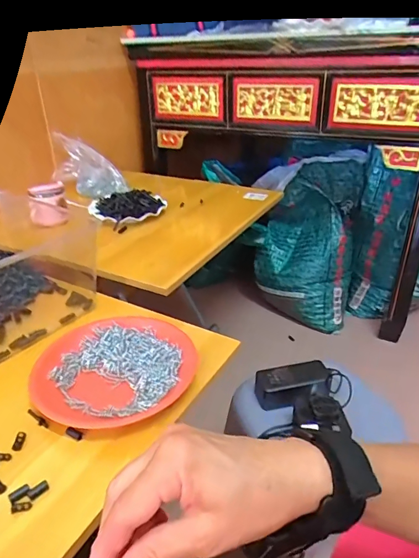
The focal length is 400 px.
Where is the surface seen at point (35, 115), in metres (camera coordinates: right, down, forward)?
(-0.443, -0.415, 1.028)

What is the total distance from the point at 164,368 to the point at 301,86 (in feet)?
2.912

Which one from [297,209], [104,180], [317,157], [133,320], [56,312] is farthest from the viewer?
[297,209]

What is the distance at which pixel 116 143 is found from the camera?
138.7 centimetres

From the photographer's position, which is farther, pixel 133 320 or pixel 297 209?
pixel 297 209

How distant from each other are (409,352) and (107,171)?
4.270 feet

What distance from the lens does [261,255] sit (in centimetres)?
144.3

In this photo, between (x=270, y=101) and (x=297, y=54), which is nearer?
(x=297, y=54)

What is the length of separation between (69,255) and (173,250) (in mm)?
736

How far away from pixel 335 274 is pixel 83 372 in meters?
1.077

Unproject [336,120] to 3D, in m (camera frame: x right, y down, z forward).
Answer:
(0.343, -0.428, 1.093)

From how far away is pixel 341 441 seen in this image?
26.1cm

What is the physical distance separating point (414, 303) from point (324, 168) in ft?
1.885

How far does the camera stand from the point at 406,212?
1.234 metres

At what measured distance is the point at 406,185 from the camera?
1.185 m

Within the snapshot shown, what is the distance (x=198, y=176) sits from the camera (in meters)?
1.443

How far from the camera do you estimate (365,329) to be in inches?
60.31

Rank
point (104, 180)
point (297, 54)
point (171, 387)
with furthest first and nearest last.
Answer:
point (104, 180) > point (297, 54) > point (171, 387)

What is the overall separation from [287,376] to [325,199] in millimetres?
853

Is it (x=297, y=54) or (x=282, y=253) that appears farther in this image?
(x=282, y=253)

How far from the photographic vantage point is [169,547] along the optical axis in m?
0.223

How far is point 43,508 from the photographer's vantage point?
368 millimetres

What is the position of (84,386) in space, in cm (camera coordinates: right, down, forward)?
(-15.1, 13.0, 49.0)
